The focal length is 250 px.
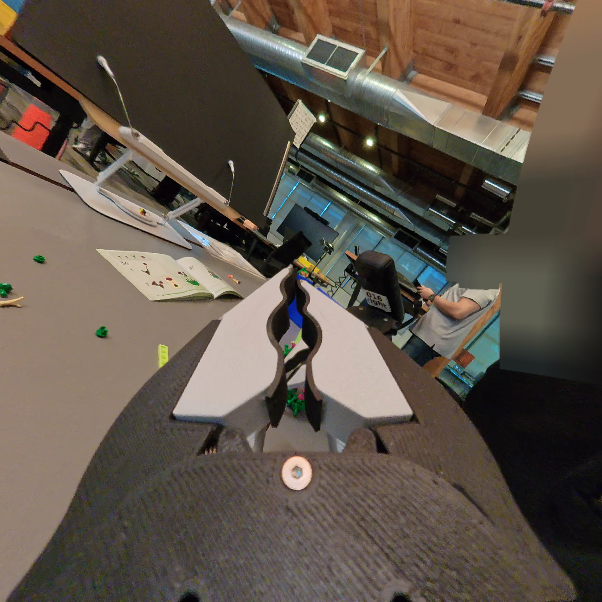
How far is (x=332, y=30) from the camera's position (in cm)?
340.7

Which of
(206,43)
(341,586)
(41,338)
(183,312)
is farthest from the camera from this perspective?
(206,43)

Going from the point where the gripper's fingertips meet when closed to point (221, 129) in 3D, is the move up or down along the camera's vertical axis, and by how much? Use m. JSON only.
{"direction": "up", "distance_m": 0.336}

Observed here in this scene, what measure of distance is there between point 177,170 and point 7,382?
42.2 centimetres

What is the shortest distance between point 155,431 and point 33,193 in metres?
0.447

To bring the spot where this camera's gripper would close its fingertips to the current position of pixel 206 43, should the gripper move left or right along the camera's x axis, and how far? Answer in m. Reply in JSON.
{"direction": "left", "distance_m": 0.171}

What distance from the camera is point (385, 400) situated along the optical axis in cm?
6.9

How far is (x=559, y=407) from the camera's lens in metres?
0.222

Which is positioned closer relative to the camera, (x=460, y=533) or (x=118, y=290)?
(x=460, y=533)

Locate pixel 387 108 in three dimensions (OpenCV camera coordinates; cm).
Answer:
(92.1, -204.7, 268.4)

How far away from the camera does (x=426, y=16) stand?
2.528m

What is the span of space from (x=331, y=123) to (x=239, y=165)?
5481mm

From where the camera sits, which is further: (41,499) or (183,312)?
(183,312)

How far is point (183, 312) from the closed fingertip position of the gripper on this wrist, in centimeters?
23.6

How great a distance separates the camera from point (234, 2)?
13.121 feet

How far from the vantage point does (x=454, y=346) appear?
2.008 metres

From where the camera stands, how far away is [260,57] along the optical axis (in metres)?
3.492

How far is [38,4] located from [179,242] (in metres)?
0.358

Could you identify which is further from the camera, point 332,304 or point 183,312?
point 183,312

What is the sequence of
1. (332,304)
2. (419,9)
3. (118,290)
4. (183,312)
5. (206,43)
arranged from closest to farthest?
(332,304) → (118,290) → (183,312) → (206,43) → (419,9)

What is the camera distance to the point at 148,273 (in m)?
0.341

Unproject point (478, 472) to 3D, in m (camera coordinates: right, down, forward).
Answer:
(0.038, 0.037, 0.054)

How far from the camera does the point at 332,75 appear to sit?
2805 mm

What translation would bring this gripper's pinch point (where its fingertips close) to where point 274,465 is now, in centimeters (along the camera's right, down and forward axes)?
(-0.5, 4.8, -10.1)

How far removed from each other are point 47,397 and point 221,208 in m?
0.494

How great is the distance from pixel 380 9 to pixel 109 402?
369.9 centimetres

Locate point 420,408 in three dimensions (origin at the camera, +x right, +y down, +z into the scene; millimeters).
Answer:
(32, 28, 67)
